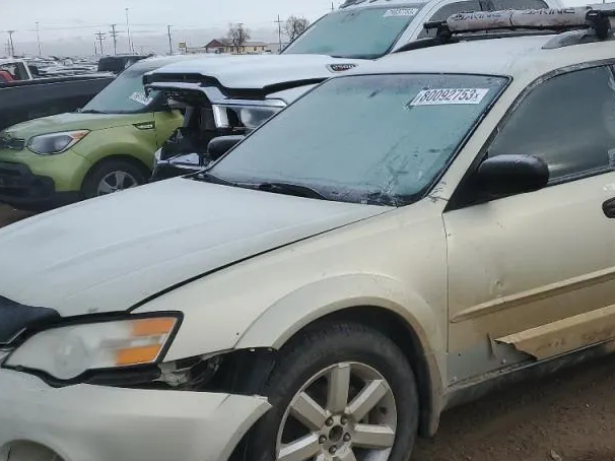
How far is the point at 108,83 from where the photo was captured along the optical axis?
12.8 metres

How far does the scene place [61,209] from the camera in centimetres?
445

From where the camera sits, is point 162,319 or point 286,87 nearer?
point 162,319

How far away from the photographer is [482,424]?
4447mm

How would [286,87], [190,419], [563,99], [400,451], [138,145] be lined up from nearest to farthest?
[190,419] < [400,451] < [563,99] < [286,87] < [138,145]

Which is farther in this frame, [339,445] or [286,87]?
[286,87]

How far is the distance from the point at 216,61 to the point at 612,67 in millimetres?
5305

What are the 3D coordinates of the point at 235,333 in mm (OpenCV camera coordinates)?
(-228, 332, 3153)

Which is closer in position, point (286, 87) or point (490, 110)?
point (490, 110)

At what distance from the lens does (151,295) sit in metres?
3.17

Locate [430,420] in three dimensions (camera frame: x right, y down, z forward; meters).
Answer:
(0.48, 0.73, 3.72)

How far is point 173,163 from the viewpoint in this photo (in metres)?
7.72

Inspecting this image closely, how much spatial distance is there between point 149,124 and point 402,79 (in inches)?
239

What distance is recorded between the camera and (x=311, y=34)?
1034 centimetres

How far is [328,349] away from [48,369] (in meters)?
0.91

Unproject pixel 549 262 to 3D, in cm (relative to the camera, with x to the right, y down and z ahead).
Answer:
(100, 13, 398)

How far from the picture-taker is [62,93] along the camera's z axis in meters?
12.7

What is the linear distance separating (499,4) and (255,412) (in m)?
7.53

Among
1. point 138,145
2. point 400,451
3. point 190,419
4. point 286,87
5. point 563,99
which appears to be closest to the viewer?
point 190,419

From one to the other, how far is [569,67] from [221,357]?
2.16 m

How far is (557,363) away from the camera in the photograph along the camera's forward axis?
4121 mm

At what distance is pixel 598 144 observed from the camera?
4.33 m

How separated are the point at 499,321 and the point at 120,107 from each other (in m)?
7.58
